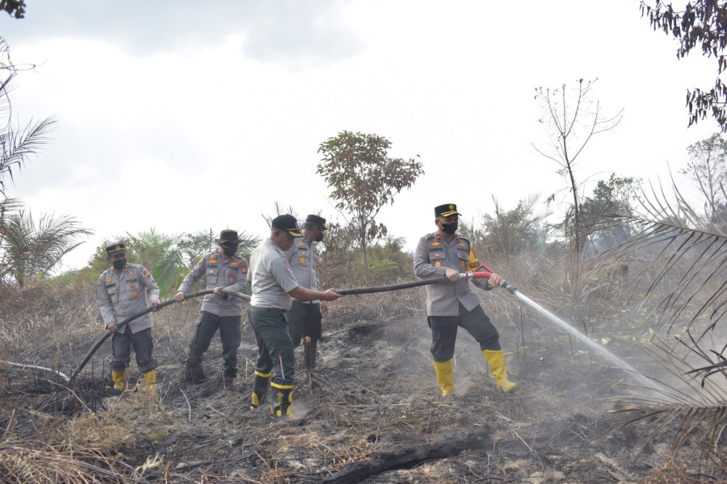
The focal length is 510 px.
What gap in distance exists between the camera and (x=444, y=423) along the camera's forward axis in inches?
176

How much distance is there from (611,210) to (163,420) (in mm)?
4280

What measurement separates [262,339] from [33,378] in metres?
3.90

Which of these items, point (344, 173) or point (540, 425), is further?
point (344, 173)

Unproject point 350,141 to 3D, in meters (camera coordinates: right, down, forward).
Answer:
(-0.26, -2.08, 10.57)

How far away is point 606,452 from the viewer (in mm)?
3678

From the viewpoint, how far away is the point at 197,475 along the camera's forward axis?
143 inches

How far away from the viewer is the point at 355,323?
30.8 ft

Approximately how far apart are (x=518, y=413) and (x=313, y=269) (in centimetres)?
293

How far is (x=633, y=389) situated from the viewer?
5.00 metres

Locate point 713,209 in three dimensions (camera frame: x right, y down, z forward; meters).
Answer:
(1.43, -0.13, 2.10)

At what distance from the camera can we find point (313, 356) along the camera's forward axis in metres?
6.38

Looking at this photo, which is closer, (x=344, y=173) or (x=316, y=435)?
(x=316, y=435)

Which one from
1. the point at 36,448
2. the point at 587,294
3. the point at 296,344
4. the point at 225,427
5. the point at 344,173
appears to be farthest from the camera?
the point at 344,173

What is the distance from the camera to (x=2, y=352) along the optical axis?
27.6ft

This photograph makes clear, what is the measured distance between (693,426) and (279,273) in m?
3.65

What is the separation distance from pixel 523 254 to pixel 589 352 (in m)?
4.61

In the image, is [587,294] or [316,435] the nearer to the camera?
[316,435]

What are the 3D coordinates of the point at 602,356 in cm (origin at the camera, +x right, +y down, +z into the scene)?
(276, 133, 591)

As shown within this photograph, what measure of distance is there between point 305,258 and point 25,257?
2.97 meters

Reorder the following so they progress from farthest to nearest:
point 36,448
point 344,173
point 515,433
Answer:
point 344,173
point 515,433
point 36,448

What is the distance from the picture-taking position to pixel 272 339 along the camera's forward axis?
5.05 meters

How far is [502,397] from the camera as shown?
5.08m
